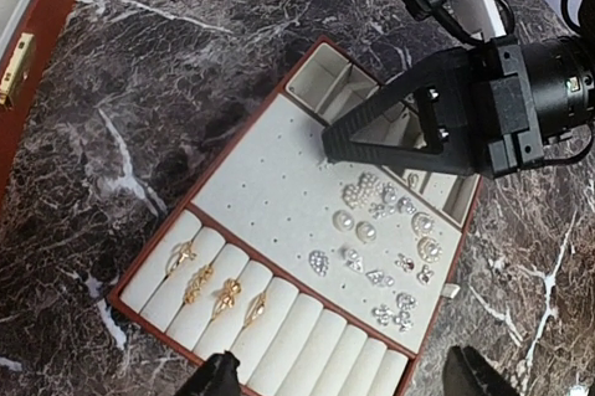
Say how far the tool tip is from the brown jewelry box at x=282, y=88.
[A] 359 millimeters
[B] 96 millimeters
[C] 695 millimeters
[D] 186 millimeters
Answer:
[D]
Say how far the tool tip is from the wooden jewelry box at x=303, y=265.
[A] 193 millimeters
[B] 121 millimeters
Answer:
[B]
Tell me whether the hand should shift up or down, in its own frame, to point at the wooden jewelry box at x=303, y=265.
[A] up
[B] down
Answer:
[B]
